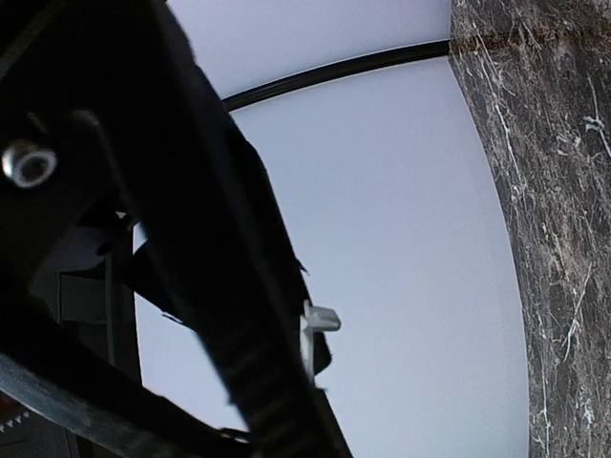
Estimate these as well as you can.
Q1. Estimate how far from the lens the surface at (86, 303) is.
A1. Roughly 196.1 centimeters

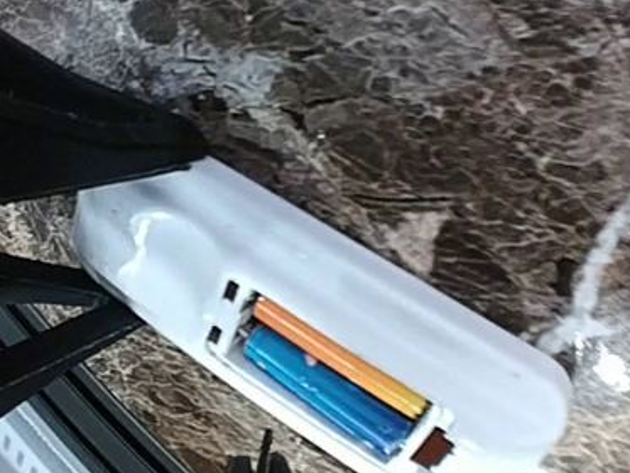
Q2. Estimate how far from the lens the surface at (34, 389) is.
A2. Roughly 12.8 centimeters

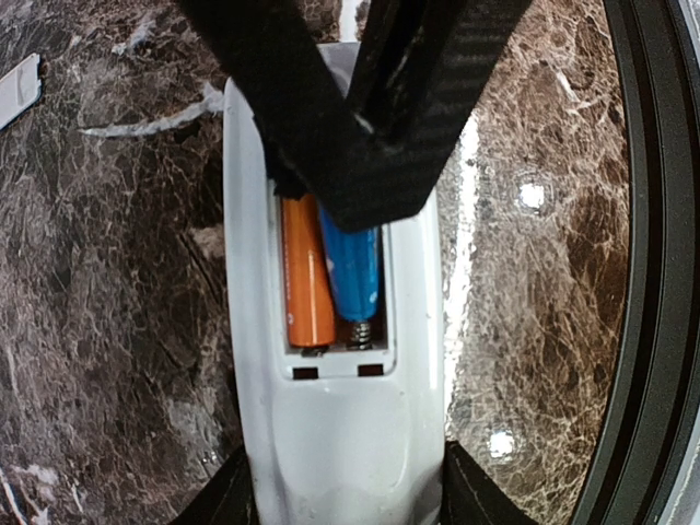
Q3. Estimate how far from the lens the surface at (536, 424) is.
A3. Roughly 9.6 centimeters

